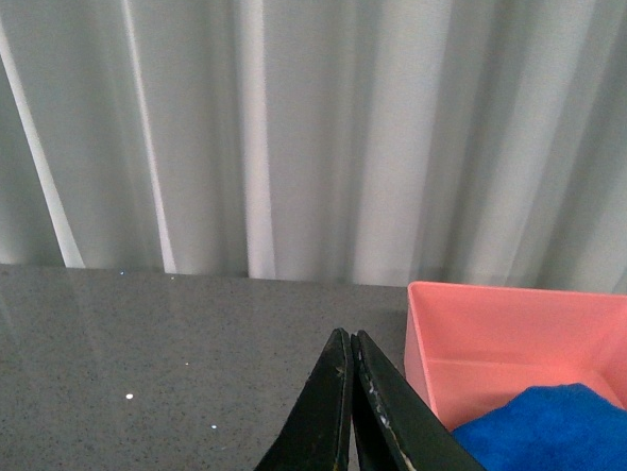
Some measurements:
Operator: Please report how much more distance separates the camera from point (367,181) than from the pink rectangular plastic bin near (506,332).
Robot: 9.7 cm
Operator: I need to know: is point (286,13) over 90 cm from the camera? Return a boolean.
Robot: false
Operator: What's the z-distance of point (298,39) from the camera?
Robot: 49.6 cm
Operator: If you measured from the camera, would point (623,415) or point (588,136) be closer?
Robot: point (623,415)
